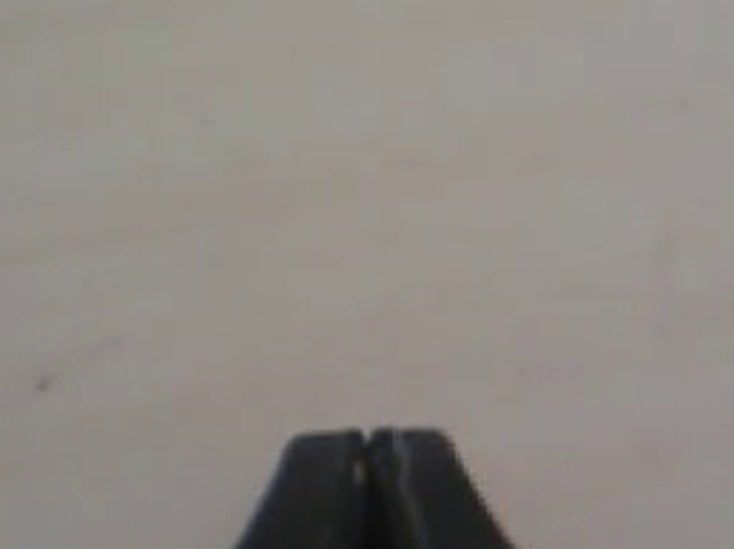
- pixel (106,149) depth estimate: 18.8 inches.
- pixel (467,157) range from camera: 18.0 inches.
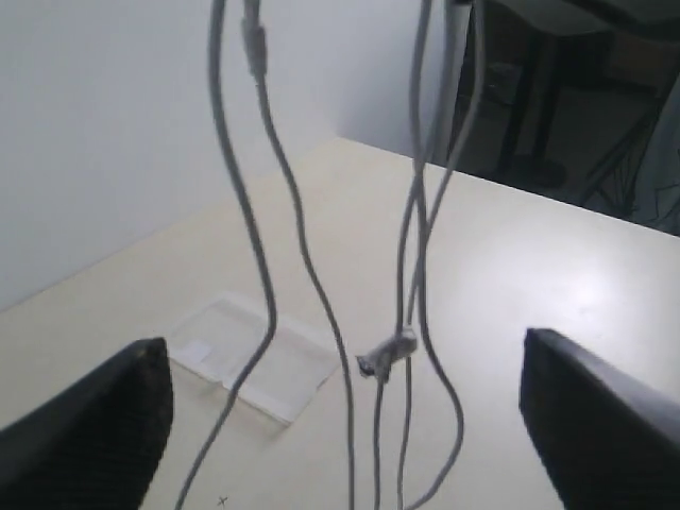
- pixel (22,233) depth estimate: 24.5 inches.
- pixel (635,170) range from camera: 89.2 inches.
